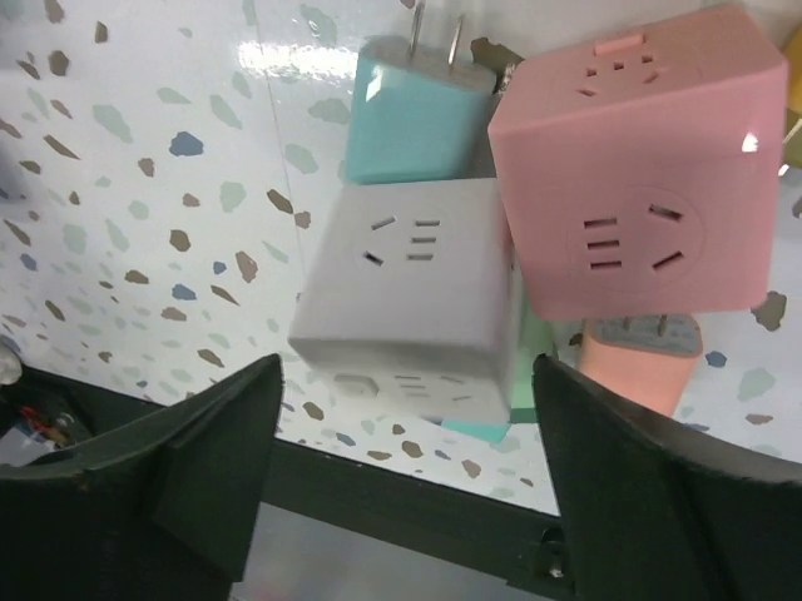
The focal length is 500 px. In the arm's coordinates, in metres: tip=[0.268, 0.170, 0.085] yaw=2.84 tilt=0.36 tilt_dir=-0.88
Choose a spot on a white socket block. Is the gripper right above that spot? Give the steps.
White socket block: at (407, 316)
Going straight down, the gripper lands at: (406, 367)
Offset right in the image ~ 0.004 m
Offset up in the image ~ 0.028 m
Image right, in the arm's axes = (cos(yaw), sin(yaw)) = (cos(2.84), sin(2.84)) = (-0.955, 0.297)
Image up, in the arm's axes = (-sin(yaw), cos(yaw)) = (-0.297, -0.955)
Move = offset right * image right + offset up * image up = 0.004 * (-0.955, 0.297) + 0.028 * (-0.297, -0.955) = (-0.012, -0.026) m
Goal = tip + move = (0.268, 0.170) + (-0.012, -0.026) = (0.256, 0.144) m
Length of the move = sqrt((-0.012)**2 + (-0.026)**2) = 0.029 m
Lined up (within 0.02 m)? 0.029 >= 0.02, so no
